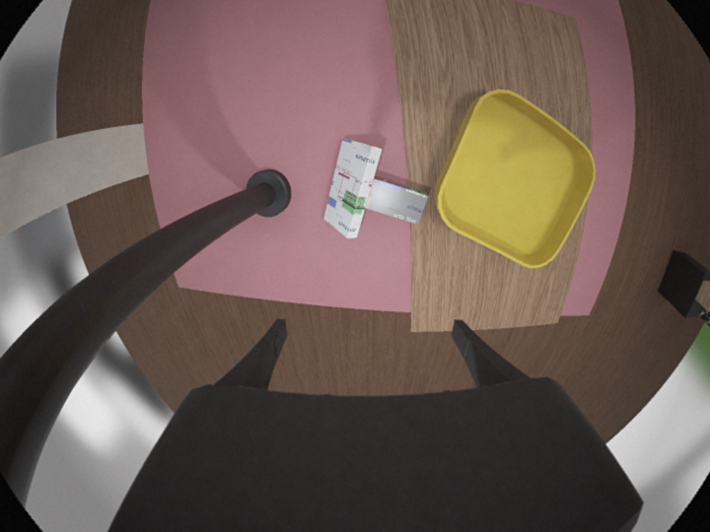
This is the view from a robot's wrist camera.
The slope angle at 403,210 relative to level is 0°.
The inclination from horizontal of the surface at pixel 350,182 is 43°.
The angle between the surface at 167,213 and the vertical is 90°.
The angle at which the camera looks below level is 61°.
